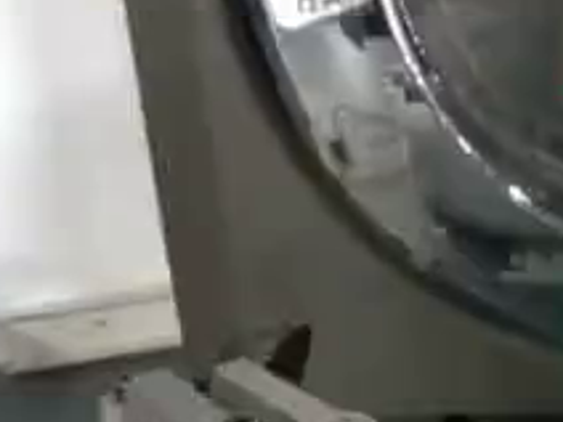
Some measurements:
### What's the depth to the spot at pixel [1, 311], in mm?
1446mm

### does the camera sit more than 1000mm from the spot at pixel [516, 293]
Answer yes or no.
no

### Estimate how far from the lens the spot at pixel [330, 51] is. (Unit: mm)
482mm

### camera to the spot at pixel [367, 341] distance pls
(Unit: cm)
54.5cm

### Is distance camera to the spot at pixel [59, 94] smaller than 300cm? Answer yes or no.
yes

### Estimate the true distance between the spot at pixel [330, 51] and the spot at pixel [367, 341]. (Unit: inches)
7.1in

